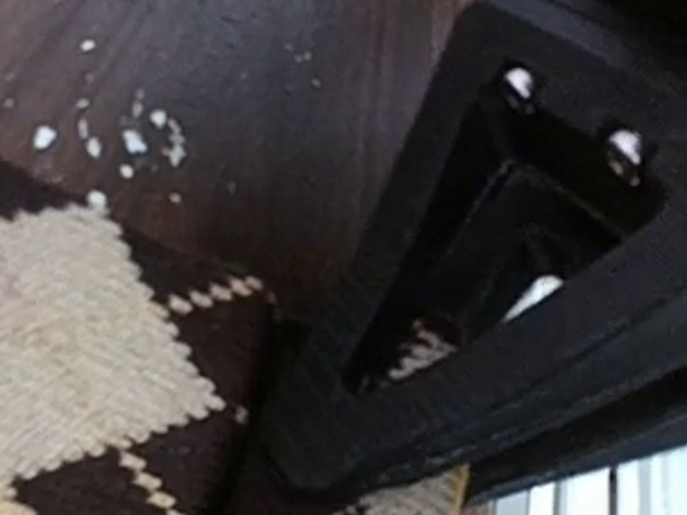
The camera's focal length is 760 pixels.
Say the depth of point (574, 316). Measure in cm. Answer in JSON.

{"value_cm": 8.7}

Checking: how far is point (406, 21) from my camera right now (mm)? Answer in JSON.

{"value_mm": 208}

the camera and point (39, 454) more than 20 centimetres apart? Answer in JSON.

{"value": false}

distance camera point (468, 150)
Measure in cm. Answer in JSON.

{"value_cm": 11.1}

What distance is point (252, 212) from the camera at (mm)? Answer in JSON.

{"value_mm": 137}

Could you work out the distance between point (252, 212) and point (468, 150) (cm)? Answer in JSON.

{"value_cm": 4.4}

